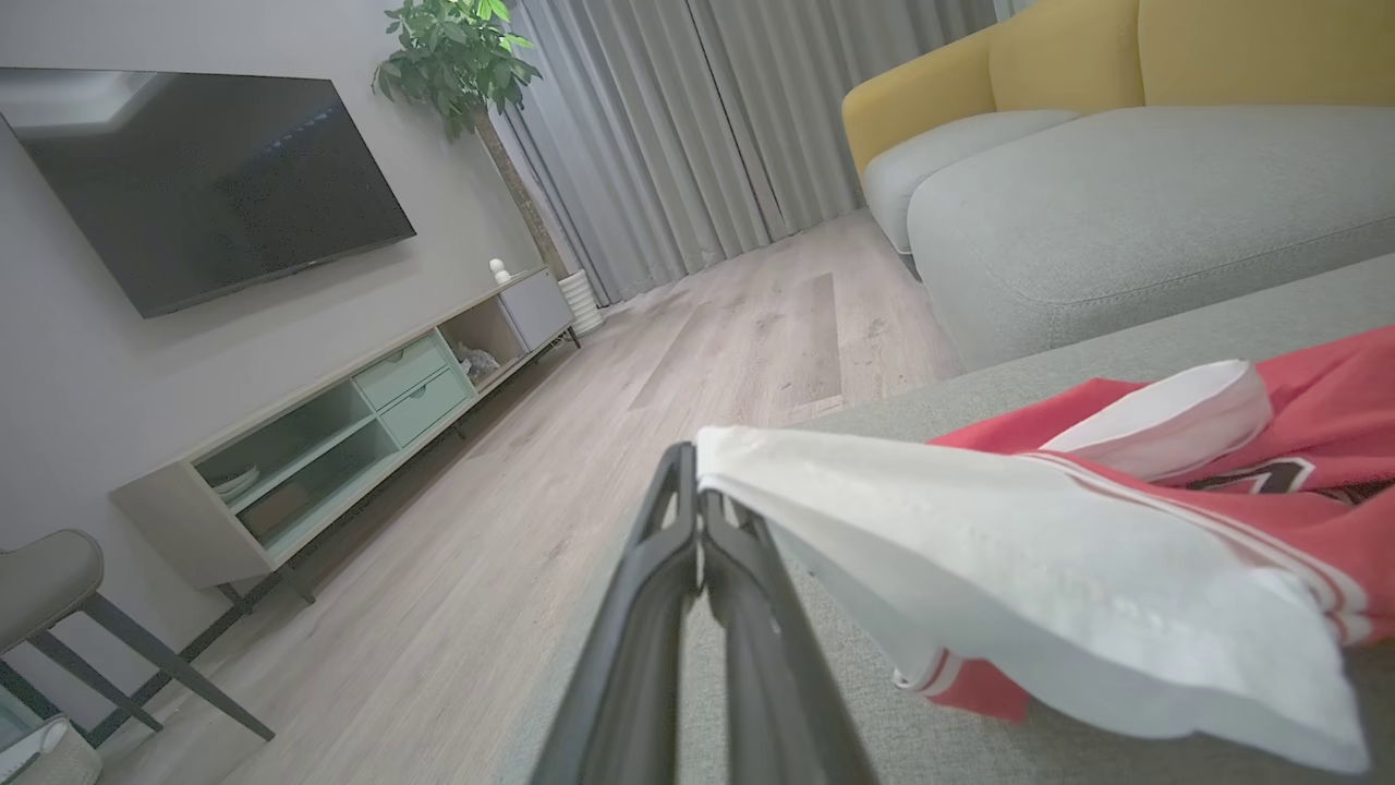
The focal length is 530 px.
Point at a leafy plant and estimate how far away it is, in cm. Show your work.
Location: (458, 72)
Opposite edges: (376, 70), (537, 70)
Size in the image = 537 − 376 = 161 px
True size ≈ 78.5 cm
Depth = focal length × true size ÷ size in the image = 530 × 78.5 ÷ 161 = 258.4 cm
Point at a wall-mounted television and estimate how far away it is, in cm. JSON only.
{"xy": [210, 170], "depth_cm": 166.0}
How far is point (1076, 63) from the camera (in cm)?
149.4
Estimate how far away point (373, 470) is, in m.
1.747
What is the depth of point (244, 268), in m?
1.687
